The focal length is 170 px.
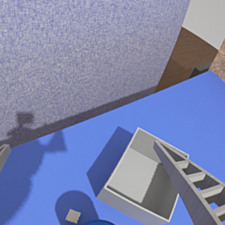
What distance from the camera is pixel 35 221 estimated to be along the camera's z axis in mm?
254

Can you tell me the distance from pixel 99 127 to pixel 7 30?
405 millimetres

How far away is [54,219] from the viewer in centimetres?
26.8

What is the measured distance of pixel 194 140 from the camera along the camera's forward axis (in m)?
0.492

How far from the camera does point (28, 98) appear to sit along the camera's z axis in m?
0.651

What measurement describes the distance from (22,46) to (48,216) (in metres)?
0.506

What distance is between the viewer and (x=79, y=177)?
342 mm

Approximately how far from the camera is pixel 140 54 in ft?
2.982

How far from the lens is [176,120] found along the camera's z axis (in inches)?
20.81

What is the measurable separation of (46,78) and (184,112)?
1.783ft

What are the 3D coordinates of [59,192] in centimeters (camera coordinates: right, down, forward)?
(-10.3, 16.5, 30.9)

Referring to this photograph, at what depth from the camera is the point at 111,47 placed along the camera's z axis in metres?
0.738

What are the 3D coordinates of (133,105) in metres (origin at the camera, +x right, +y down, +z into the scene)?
(0.065, -0.020, 0.529)

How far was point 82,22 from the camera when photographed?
55.4 cm

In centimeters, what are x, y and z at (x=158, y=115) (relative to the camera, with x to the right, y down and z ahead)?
(14.9, 0.9, 52.8)
